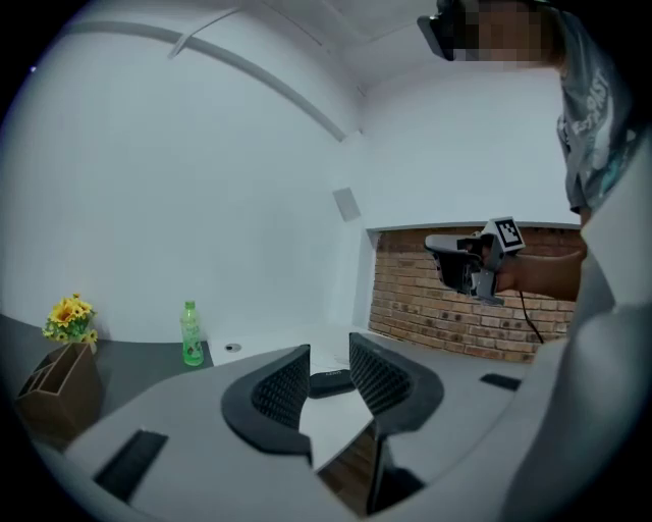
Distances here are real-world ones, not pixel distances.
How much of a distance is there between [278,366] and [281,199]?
77.8 cm

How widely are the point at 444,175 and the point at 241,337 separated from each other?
133.9cm

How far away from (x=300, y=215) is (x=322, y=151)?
1.686ft

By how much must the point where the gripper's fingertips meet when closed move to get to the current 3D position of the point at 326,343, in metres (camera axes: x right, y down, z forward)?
(-0.015, 0.329, 0.570)

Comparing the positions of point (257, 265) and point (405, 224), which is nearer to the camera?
point (257, 265)

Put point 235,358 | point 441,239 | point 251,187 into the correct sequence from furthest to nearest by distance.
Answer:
point 251,187
point 235,358
point 441,239

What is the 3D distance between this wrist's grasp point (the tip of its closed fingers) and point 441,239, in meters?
0.27

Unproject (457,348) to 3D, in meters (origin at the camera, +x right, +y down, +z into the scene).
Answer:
(0.731, 0.484, 0.646)

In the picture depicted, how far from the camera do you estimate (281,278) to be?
2.432 feet

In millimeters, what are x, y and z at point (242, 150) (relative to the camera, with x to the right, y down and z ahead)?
(-384, -507, 553)

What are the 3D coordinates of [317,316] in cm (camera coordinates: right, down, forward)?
(-6.5, 33.4, 91.6)

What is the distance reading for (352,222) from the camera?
3.399 ft

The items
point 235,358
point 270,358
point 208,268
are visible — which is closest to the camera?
point 270,358

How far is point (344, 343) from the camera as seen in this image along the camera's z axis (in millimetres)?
703

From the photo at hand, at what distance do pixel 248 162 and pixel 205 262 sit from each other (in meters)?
0.47

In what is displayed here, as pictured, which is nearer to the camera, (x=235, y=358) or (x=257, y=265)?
(x=235, y=358)

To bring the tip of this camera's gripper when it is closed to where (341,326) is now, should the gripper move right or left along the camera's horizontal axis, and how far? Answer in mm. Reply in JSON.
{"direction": "right", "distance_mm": 78}

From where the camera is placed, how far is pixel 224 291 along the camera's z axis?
54.8 centimetres

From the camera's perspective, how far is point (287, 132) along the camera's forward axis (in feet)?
2.32

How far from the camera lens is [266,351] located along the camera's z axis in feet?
1.72

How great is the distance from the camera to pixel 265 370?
0.07m

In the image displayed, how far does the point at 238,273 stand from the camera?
23.33 inches

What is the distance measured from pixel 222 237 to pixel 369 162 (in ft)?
3.67

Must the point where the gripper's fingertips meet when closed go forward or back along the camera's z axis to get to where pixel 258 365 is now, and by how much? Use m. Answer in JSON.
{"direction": "back", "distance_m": 0.040}

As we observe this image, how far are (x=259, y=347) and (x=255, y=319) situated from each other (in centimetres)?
13.9

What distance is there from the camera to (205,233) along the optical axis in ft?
1.60

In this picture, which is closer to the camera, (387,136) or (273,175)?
(273,175)
